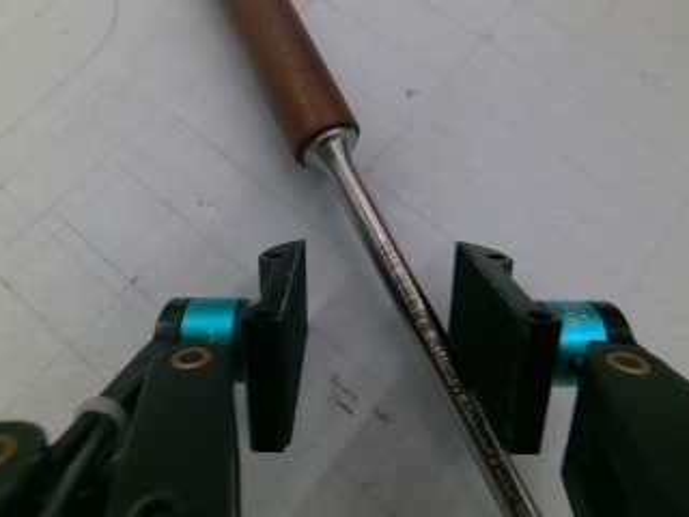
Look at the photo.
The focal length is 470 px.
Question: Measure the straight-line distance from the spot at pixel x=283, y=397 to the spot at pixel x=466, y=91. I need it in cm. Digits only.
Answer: 10.3

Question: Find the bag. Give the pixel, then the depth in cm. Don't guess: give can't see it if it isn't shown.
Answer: can't see it

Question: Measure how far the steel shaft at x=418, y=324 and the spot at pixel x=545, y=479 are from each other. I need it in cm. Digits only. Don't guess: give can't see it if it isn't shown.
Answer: 4.9

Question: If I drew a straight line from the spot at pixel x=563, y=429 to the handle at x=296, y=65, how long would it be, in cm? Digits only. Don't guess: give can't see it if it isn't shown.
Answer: 10.2

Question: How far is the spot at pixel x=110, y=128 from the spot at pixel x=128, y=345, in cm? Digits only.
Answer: 6.0

